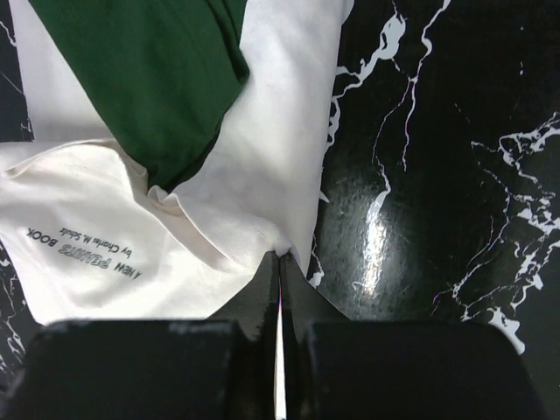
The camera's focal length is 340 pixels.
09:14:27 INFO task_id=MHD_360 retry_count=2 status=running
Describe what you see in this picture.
A dark gripper reaches toward a crumpled white cloth with printed lettering, with a dark green cloth lying by it on a shiny black surface with white veins.
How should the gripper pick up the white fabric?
Pinch a raised fold gently and lift it slowly so the cloth doesn't slip out or snag.
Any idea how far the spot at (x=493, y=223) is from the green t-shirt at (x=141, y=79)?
It's about 22.0 cm.
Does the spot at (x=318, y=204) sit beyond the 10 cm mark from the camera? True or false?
true
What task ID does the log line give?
MHD_360
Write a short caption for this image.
A gripper meets a fold of white fabric on a black marble-look surface.
